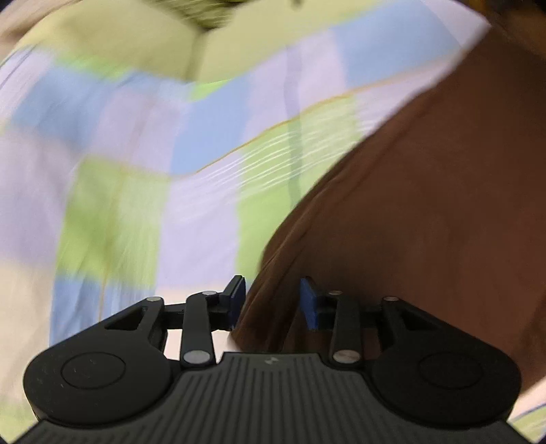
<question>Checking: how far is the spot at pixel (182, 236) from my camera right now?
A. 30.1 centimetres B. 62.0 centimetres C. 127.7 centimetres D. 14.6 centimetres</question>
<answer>A. 30.1 centimetres</answer>
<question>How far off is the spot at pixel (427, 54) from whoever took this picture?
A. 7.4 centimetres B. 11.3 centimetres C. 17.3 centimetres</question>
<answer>C. 17.3 centimetres</answer>
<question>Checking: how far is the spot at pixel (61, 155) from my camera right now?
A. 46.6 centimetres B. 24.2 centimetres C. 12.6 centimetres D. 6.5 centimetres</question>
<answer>B. 24.2 centimetres</answer>
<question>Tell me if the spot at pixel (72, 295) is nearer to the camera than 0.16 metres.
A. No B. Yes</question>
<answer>A. No</answer>
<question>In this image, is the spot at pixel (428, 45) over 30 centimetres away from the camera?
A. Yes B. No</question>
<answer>B. No</answer>
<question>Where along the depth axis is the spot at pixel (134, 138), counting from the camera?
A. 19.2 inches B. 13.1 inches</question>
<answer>B. 13.1 inches</answer>
